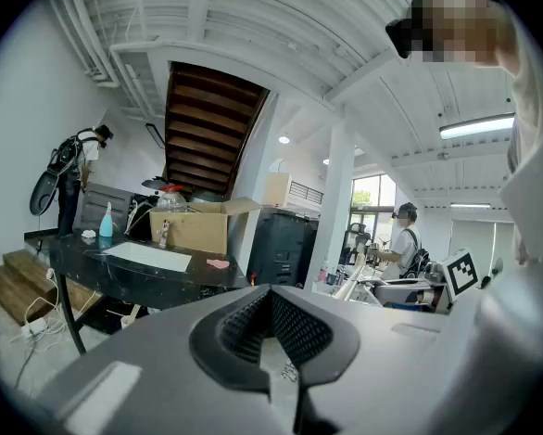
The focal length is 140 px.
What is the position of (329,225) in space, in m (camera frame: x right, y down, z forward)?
(0.617, 0.087, 1.428)

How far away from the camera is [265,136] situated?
136.1 centimetres

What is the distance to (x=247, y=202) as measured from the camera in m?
1.17

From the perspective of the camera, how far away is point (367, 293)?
80.4cm

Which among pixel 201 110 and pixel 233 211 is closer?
pixel 233 211

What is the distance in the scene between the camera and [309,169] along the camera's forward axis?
6686mm

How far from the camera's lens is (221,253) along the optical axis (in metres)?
0.95

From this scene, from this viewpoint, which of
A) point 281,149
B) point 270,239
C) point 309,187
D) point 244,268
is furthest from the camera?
point 309,187

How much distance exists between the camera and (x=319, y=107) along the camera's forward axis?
135.7 centimetres

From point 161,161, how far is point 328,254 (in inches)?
162.13

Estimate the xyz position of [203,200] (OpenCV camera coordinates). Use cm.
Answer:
(-90.1, -22.5, 172.9)

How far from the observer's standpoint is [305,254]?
170.6 cm

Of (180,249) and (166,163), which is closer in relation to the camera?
(180,249)

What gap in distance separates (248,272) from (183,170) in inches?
83.82

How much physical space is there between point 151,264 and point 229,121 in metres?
1.99

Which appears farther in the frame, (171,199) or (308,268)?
(308,268)

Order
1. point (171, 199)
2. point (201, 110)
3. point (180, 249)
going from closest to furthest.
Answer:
point (180, 249) → point (171, 199) → point (201, 110)

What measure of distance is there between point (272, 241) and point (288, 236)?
0.20 m

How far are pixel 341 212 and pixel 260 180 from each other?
90.6cm

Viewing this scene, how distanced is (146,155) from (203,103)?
2418 mm

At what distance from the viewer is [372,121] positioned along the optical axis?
1.53 meters

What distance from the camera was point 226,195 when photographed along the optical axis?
8.993 ft

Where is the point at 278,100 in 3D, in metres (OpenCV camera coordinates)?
(0.085, -1.305, 1.300)
